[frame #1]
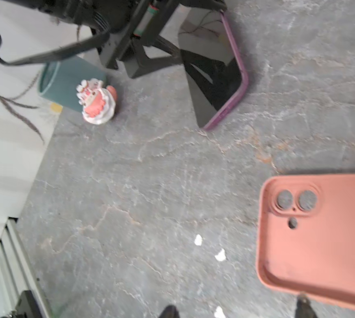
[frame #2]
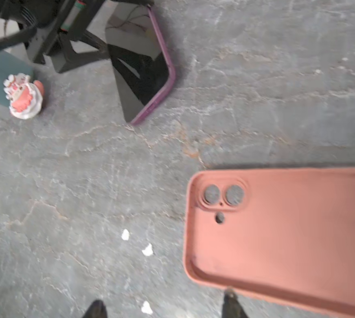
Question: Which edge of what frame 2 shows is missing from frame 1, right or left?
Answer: Right

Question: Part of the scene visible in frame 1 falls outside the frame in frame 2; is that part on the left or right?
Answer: Left

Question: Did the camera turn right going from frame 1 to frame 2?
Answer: Yes

